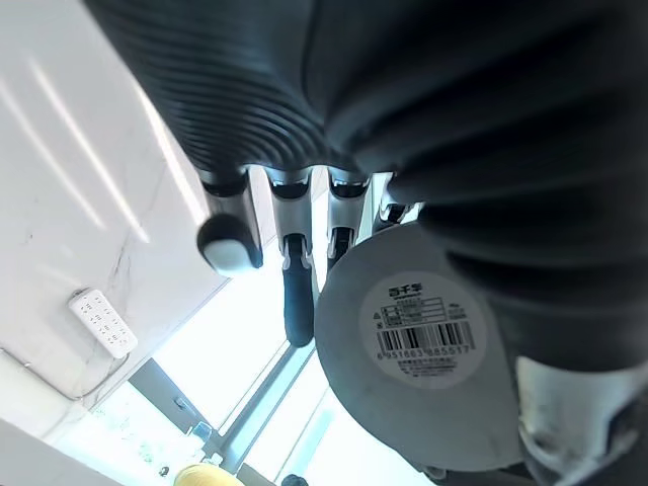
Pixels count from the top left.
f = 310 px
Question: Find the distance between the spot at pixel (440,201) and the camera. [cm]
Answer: 6.1

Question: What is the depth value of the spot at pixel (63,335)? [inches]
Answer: 26.6

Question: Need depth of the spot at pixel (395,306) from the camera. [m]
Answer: 0.109

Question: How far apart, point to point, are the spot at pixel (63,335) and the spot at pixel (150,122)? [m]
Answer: 0.508

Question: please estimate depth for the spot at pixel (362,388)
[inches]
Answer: 4.6

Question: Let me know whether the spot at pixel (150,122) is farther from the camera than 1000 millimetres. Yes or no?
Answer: no

